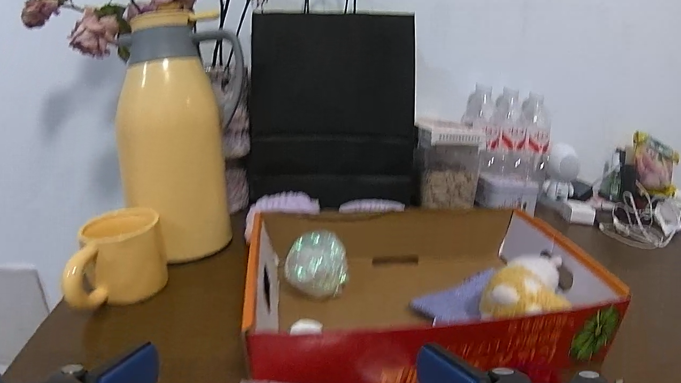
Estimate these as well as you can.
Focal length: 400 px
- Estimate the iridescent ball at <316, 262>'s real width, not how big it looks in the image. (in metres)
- ~0.061 metres
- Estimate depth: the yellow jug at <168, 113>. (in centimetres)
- ~41.7 centimetres
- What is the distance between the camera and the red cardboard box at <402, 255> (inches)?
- ~18.3 inches
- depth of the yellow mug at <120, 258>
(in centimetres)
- ~37.6 centimetres
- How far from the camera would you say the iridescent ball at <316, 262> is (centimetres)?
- ~37.5 centimetres
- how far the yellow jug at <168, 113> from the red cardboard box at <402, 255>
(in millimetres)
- ~320 millimetres
